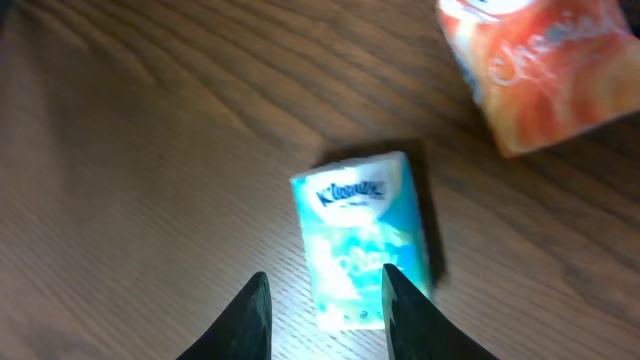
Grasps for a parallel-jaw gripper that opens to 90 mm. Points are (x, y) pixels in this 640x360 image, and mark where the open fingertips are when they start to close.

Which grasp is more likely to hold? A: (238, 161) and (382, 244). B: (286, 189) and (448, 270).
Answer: B

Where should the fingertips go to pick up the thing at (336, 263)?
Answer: [[297, 244], [448, 224]]

